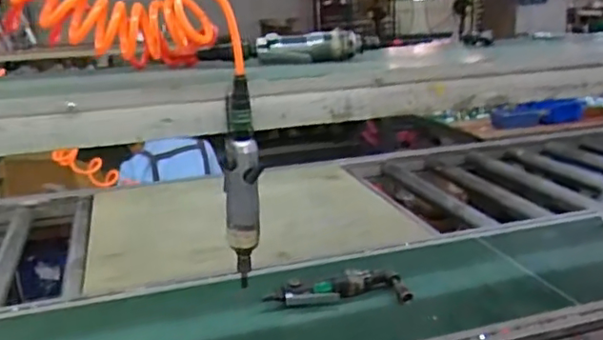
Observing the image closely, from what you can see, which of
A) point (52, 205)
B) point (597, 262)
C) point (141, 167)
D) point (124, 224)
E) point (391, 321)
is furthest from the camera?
point (141, 167)

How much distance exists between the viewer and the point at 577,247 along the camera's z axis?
1.139 m

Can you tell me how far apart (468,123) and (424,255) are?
1219 mm

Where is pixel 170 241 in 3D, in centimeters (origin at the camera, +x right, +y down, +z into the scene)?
(-28.7, 15.6, 128.5)

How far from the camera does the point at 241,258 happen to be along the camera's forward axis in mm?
757

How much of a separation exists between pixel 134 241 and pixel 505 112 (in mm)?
1573

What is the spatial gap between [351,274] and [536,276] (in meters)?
0.361

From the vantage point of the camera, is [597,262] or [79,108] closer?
[79,108]

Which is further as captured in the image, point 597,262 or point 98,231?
point 98,231

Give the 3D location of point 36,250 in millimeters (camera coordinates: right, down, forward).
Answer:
(-1125, 344, 2497)

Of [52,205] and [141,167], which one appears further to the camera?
[141,167]

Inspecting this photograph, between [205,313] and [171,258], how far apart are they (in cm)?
24.9

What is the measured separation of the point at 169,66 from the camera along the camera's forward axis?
2.959 ft

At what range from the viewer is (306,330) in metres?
0.984

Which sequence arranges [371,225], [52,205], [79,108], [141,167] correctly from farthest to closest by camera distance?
[141,167], [52,205], [371,225], [79,108]

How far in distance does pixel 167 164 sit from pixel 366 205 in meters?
1.382

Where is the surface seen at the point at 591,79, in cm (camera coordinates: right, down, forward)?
(41.8, -13.0, 84.6)

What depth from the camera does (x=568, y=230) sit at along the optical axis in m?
1.161

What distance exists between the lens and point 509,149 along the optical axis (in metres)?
2.117

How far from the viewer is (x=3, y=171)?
255.9cm

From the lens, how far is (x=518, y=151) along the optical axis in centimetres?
207.6

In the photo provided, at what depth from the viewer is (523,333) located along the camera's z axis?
904 mm

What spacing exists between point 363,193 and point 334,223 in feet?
0.465
